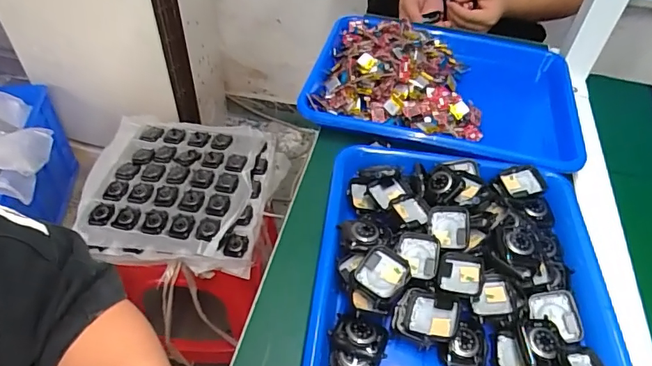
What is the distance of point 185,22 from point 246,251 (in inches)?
29.35

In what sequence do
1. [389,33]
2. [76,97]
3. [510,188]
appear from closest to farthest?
[510,188] < [389,33] < [76,97]

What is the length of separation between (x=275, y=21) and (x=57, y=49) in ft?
1.95

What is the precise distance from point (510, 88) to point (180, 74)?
89.1 centimetres

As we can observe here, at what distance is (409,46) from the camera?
588mm

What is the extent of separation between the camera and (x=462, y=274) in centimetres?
40.1

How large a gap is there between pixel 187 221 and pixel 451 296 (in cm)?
54.7

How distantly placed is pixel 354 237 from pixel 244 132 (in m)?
0.60

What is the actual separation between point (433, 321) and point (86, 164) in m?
1.38

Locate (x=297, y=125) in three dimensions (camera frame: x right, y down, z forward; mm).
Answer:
(-97, -198, 1600)

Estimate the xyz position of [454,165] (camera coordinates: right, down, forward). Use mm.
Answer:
(136, -18, 491)

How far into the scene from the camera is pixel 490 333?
15.14 inches

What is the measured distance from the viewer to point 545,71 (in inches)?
25.19

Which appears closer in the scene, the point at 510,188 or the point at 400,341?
the point at 400,341

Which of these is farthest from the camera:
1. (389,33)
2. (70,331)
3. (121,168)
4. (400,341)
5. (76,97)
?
(76,97)

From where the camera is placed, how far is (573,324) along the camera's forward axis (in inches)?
15.17

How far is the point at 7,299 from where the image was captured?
293mm

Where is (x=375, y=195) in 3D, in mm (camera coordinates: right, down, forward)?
(49, 12, 466)

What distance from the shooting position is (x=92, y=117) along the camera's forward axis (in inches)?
53.82

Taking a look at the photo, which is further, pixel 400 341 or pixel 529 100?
pixel 529 100

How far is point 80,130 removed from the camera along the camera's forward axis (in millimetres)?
1409

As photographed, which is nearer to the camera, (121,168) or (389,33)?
(389,33)

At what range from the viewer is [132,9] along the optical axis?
110.4 centimetres
